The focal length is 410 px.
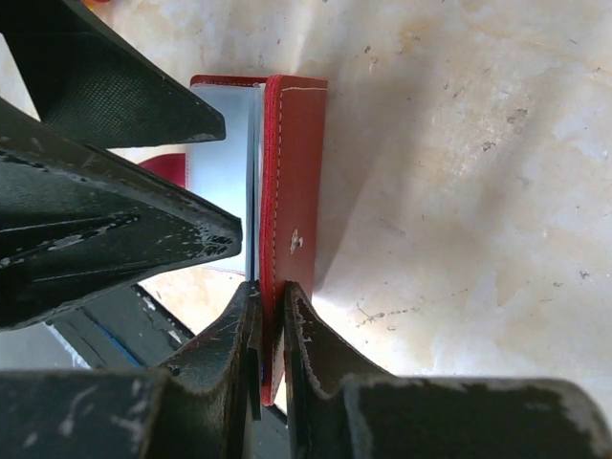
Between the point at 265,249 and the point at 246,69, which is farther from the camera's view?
the point at 246,69

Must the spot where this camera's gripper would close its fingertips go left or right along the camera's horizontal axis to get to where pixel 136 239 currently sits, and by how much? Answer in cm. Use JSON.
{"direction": "left", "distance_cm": 4.0}

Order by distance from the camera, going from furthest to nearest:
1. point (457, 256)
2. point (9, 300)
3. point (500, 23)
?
1. point (457, 256)
2. point (500, 23)
3. point (9, 300)

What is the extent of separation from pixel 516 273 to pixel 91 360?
345mm

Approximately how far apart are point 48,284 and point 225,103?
0.365ft

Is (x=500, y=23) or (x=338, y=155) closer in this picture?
(x=500, y=23)

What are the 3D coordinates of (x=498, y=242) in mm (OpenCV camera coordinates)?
(72, 5, 159)

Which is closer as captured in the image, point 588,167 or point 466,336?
point 588,167

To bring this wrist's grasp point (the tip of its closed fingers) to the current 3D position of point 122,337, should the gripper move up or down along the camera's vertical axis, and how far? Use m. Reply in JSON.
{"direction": "down", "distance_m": 0.064}

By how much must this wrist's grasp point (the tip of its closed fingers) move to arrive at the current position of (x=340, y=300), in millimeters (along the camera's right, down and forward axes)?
(29, 13, 55)

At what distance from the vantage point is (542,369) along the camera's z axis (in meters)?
0.161

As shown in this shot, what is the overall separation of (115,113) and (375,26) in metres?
0.112

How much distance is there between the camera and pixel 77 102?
6.43 inches

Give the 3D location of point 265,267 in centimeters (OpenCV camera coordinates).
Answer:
(-1.2, 1.1, 12.5)

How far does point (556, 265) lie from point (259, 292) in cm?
10.6

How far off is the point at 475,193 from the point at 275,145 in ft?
0.278

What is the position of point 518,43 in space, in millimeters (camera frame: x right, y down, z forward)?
(71, -62, 141)

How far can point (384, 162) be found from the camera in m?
0.175

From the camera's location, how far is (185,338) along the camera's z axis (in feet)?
0.915

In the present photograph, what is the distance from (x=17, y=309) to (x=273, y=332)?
0.078m

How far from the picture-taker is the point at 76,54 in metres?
0.151

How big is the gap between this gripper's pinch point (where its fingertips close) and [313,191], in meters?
0.049

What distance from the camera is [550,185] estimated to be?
0.477 feet

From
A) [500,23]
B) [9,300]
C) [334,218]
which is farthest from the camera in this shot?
[334,218]

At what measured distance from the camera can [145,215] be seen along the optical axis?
12.0 cm

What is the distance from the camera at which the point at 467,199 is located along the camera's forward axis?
0.161 metres

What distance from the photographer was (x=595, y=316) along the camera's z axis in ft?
0.485
